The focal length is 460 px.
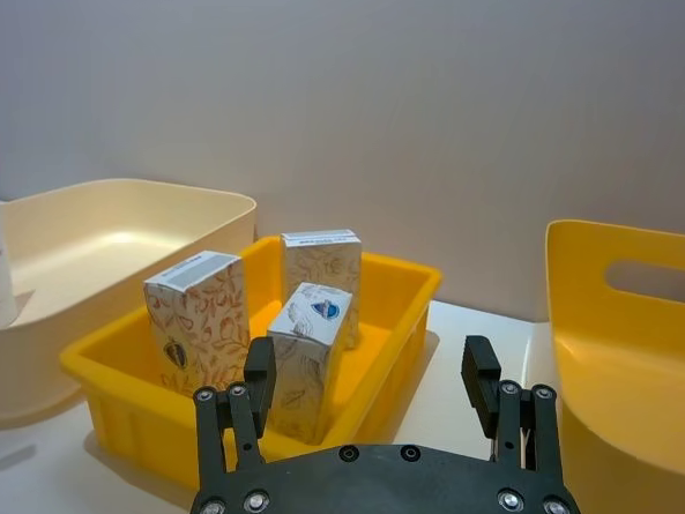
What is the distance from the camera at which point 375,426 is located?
30.1 cm

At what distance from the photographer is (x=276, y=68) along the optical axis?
483 mm

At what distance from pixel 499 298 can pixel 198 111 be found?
408 millimetres

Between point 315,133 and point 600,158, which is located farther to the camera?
point 315,133

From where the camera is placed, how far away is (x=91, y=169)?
25.94 inches

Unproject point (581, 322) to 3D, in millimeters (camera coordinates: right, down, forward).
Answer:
(225, 62, 424)

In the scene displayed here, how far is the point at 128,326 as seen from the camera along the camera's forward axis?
0.979 feet

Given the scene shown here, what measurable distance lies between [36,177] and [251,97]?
1.469 ft

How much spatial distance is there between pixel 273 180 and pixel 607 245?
1.156 ft

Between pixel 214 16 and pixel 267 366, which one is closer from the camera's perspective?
pixel 267 366

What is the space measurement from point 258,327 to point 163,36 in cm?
36.2

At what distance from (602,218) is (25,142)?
0.799 m

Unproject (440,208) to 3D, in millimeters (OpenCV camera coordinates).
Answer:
(101, -50, 466)

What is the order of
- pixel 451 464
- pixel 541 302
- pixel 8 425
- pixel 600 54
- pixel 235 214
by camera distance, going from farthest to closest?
pixel 235 214
pixel 541 302
pixel 600 54
pixel 8 425
pixel 451 464

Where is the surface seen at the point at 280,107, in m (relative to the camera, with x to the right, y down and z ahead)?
(-0.068, -0.163, 0.498)

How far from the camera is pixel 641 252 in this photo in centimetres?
38.6

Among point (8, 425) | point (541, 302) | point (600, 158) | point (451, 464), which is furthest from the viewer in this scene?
point (541, 302)

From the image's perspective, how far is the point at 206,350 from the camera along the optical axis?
0.982 feet

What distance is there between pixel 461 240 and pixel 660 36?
23.1 centimetres

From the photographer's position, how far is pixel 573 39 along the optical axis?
1.221 ft

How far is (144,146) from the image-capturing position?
0.599 meters

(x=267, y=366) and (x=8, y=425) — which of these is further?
(x=8, y=425)

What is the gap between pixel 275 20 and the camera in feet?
1.525
